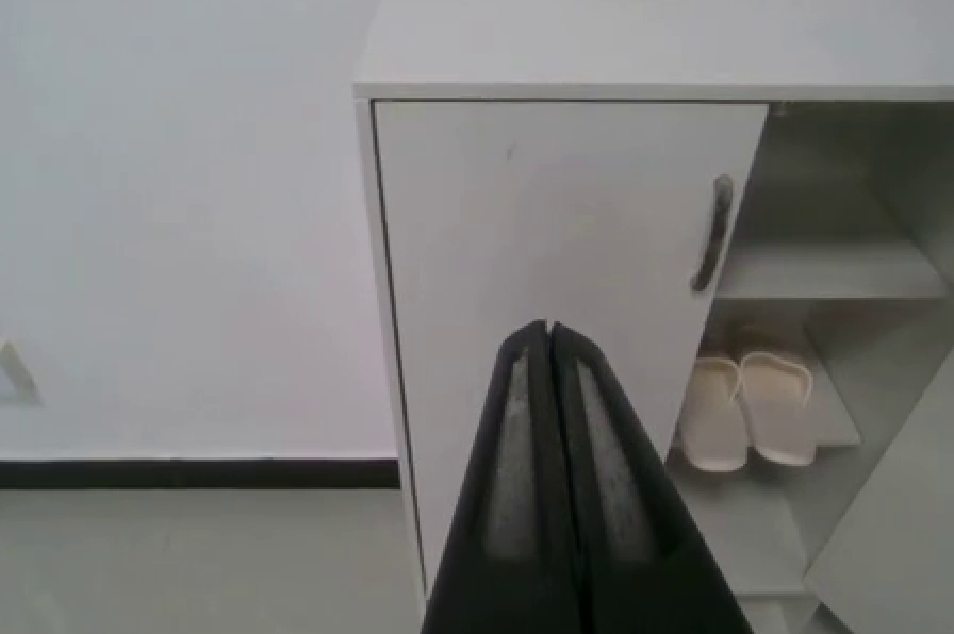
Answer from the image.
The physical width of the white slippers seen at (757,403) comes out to 7.0 cm.
